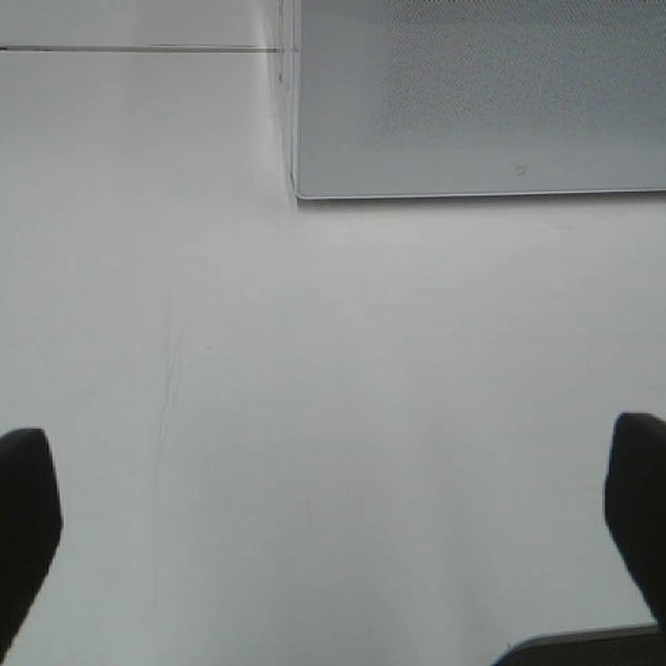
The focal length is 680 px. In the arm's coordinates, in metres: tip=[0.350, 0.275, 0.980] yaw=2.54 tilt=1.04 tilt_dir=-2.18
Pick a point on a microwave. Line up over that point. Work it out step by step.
Microwave: pixel (523, 97)
Spot straight below the gripper: below the image
Offset right in the image ≈ 0.143 m
Offset up in the image ≈ 0.382 m
Image right, in the arm's axes = (cos(yaw), sin(yaw)) = (cos(2.54), sin(2.54)) = (-0.824, 0.566)
Image up, in the arm's axes = (-sin(yaw), cos(yaw)) = (-0.566, -0.824)
Move = offset right × image right + offset up × image up = 0.143 × (-0.824, 0.566) + 0.382 × (-0.566, -0.824) = (-0.334, -0.234) m
New position = tip + move = (0.350, 0.275) + (-0.334, -0.234) = (0.016, 0.041) m
Distance to move = √((-0.334)² + (-0.234)²) = 0.408 m
Already lined up (within 0.02 m)? 0.408 ≥ 0.02, so no
